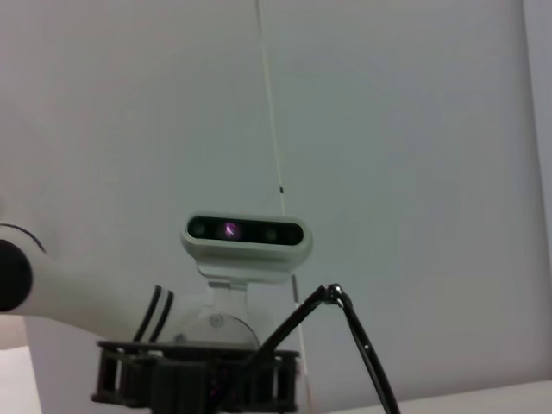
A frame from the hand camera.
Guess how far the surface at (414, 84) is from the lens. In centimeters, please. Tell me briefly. Estimated at 84.4 centimeters.
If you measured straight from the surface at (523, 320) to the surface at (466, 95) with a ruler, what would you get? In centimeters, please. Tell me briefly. Looks like 38.6 centimeters.
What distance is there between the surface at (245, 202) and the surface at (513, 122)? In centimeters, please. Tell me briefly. It comes to 45.8 centimeters.
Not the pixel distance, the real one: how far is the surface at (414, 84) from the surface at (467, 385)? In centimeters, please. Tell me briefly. Roughly 50.6 centimeters.
